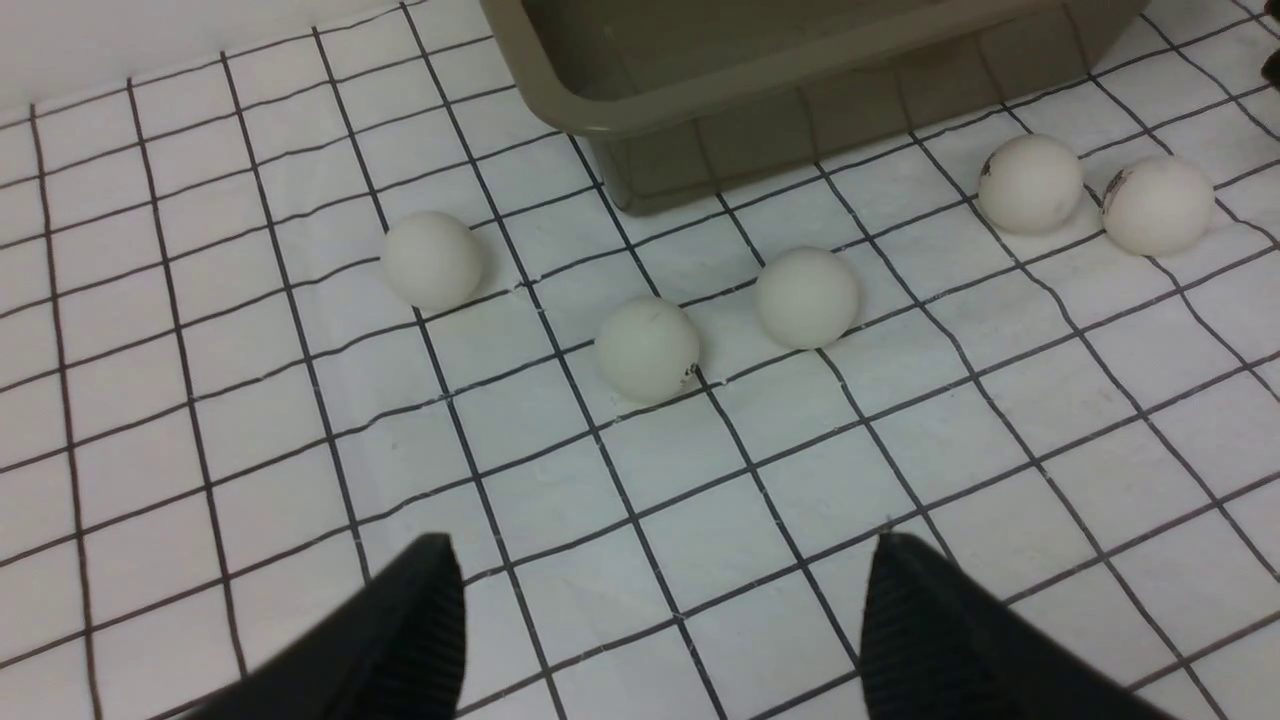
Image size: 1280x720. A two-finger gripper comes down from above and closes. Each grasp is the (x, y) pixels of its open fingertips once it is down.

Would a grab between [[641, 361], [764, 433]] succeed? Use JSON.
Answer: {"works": false, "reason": "finger_hits_object"}

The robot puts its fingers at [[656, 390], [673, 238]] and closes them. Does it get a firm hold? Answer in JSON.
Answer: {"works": false, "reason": "blocked"}

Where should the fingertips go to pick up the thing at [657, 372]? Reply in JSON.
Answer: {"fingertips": [[591, 334], [711, 399]]}

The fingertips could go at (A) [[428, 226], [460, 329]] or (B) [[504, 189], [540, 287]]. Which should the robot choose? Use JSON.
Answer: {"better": "A", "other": "misses"}

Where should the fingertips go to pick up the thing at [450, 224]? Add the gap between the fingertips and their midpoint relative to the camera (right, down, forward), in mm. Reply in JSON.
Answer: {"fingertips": [[372, 284], [507, 273]], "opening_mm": 57, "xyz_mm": [-87, -39, 382]}

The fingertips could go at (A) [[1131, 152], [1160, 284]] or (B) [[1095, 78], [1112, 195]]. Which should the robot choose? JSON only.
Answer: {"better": "A", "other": "finger_hits_object"}

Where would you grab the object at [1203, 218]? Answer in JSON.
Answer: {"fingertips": [[1085, 155], [1220, 282]]}

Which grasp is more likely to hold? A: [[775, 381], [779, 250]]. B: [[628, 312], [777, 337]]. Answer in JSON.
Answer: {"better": "A", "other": "finger_hits_object"}

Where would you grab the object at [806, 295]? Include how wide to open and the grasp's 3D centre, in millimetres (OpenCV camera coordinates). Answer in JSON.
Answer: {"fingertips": [[727, 301], [879, 327]], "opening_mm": 61, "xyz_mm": [64, -23, 365]}

